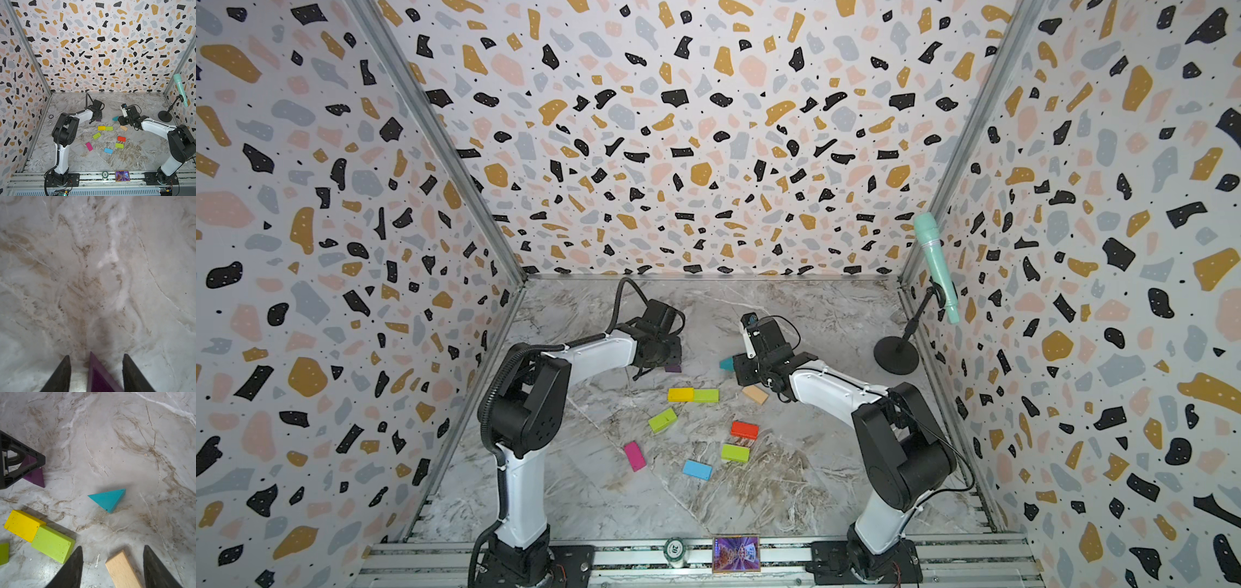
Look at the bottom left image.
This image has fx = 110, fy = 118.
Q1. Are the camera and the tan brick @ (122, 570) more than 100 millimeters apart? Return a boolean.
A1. True

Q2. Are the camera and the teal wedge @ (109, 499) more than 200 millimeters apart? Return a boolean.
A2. False

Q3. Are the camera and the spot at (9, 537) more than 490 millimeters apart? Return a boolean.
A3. False

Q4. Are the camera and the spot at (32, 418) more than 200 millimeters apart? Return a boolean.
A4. True

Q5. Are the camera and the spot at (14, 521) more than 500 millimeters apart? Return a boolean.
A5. False

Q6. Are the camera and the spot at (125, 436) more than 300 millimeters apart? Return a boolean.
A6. False

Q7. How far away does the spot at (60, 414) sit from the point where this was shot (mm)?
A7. 259 millimeters.

